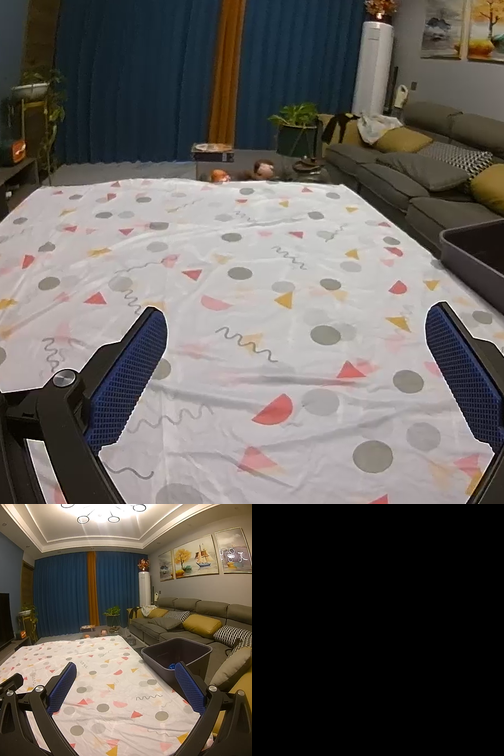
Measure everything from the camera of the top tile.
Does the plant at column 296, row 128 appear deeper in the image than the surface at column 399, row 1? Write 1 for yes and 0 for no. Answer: 0
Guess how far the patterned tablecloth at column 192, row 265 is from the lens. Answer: 45.3 cm.
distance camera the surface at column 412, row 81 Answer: 281.8 cm.
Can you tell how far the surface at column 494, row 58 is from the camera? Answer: 173.3 cm.
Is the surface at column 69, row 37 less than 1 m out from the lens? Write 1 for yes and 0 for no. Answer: 0
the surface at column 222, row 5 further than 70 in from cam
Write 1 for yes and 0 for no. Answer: 1
